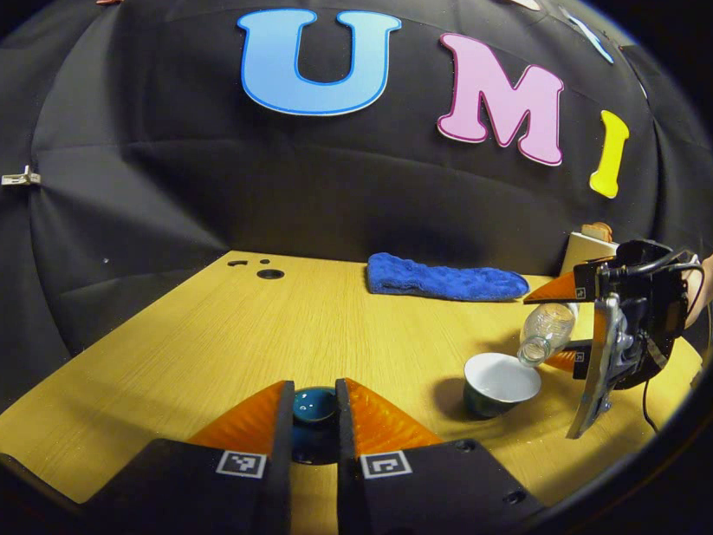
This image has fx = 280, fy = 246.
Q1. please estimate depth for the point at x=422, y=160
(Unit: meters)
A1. about 0.525 meters

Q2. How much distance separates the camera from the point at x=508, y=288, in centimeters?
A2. about 50.7 centimeters

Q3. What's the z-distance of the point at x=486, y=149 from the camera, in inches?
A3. about 20.1 inches

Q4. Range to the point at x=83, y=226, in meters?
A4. about 0.368 meters

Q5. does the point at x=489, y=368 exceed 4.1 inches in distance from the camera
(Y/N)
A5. Y

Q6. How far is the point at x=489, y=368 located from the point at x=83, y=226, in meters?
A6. about 0.758 meters

